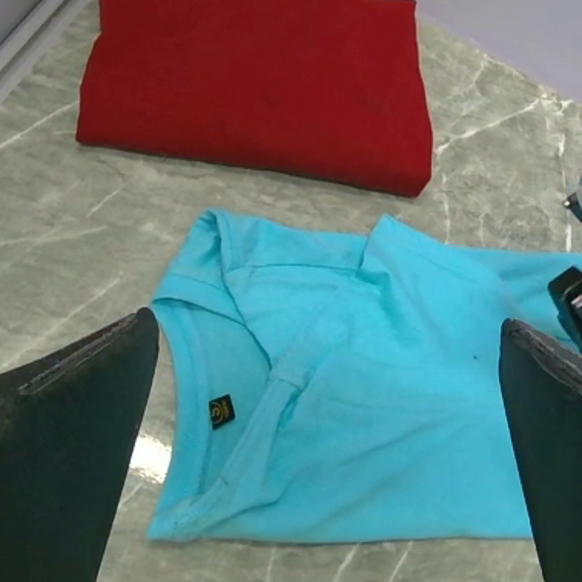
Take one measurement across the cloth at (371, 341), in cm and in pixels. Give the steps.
Real span ≈ 22.7 cm
Opposite edges: (365, 541), (376, 224)
Span in pixels = √((376 − 365)² + (541 − 224)²) = 317 px
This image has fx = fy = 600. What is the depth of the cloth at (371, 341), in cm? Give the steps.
Depth = focal length × real span ÷ span in pixels = 600 × 22.7 ÷ 317 = 43.0 cm
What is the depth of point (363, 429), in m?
0.396
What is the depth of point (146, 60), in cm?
44.2
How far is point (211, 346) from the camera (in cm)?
39.5
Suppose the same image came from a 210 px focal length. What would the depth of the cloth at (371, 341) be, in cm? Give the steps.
Depth = focal length × real span ÷ span in pixels = 210 × 22.7 ÷ 317 = 15.0 cm
